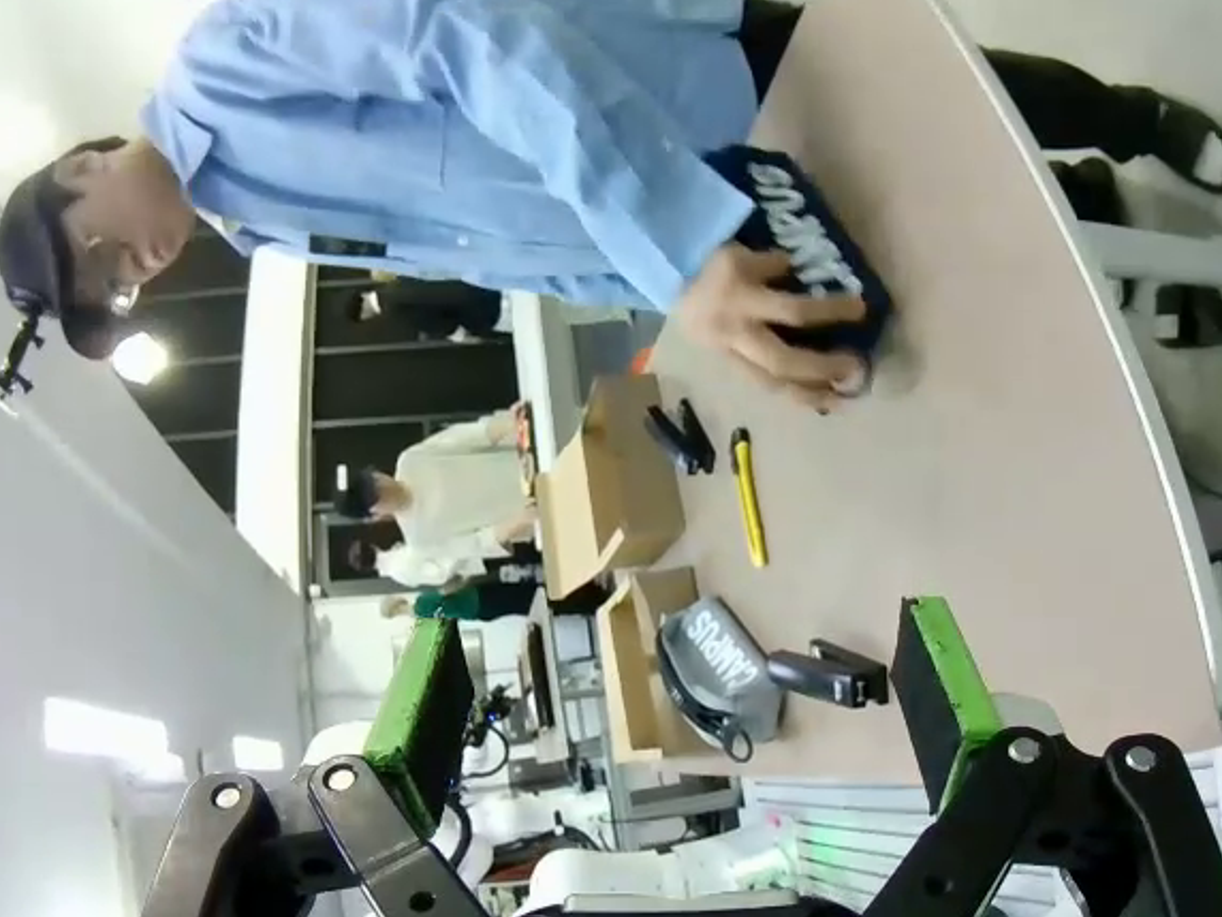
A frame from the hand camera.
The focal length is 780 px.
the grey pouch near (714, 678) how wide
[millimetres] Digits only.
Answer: 103
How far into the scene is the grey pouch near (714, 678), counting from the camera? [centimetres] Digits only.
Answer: 79
